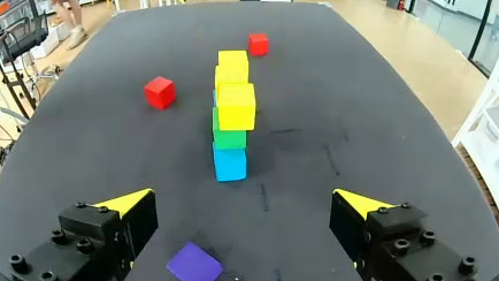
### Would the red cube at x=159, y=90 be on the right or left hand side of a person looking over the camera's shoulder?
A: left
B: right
A

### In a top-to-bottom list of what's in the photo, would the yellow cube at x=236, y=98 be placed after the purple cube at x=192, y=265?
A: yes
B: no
B

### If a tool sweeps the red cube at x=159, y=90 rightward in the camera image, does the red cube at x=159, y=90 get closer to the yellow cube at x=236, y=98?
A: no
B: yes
B

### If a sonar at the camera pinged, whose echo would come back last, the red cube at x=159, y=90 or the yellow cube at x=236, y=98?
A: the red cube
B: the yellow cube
A

